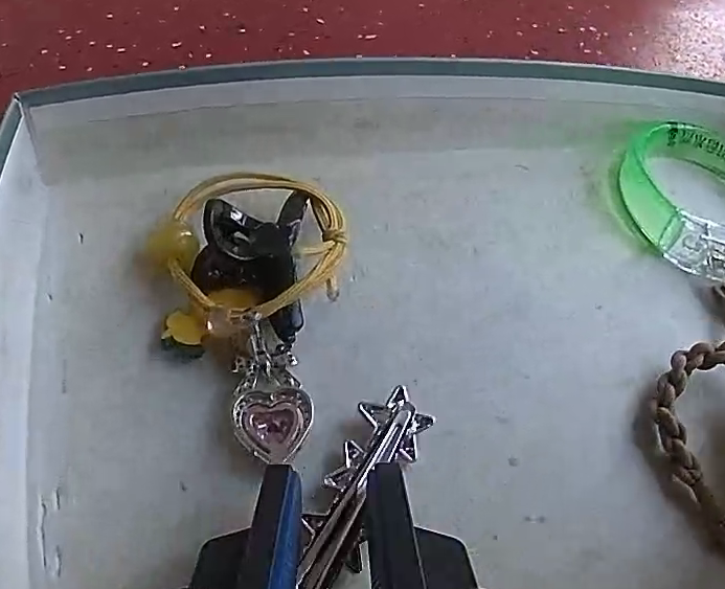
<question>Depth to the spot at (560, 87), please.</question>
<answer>The camera depth at the spot at (560, 87) is 198 millimetres.</answer>
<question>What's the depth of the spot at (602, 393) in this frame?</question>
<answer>The spot at (602, 393) lies at roughly 158 millimetres from the camera.</answer>
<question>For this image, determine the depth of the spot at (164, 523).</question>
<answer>The spot at (164, 523) lies at roughly 127 millimetres from the camera.</answer>
